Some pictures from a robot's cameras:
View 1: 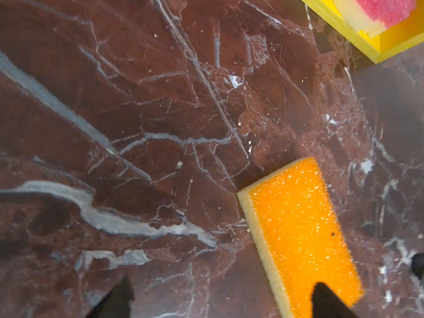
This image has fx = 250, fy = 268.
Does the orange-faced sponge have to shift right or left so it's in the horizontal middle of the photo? left
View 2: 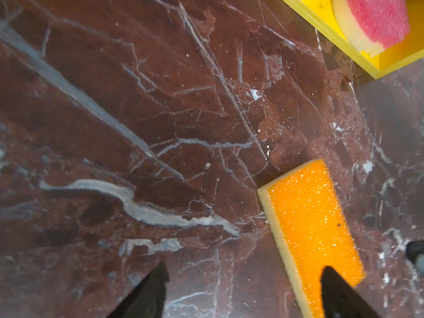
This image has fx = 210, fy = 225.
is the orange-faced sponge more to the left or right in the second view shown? right
